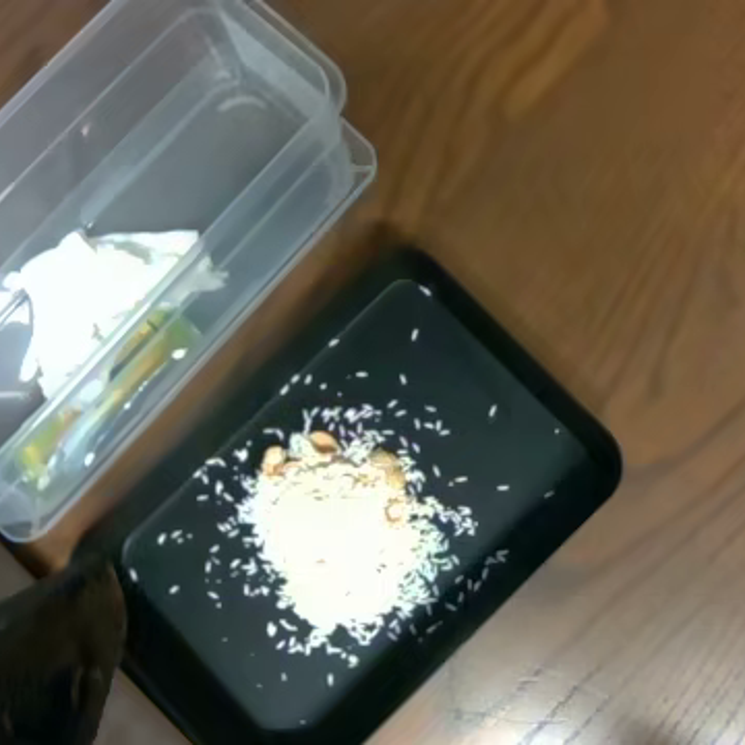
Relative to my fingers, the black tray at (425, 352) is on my left.
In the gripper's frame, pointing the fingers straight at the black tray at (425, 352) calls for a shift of 10 millimeters to the left and 90 millimeters down.
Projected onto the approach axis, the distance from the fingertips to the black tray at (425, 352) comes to 307 millimeters.
